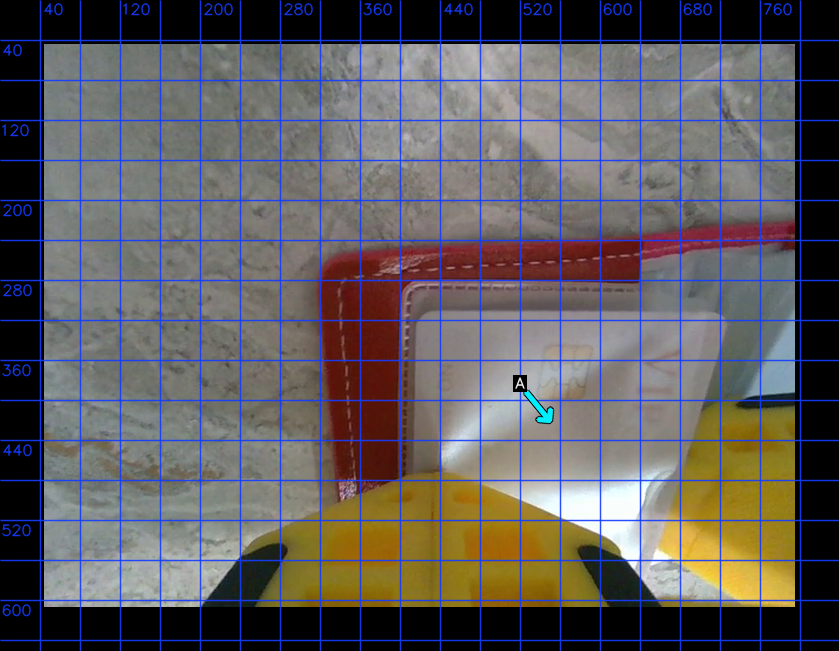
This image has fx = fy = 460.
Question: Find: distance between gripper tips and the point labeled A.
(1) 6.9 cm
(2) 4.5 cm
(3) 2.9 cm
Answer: (3)

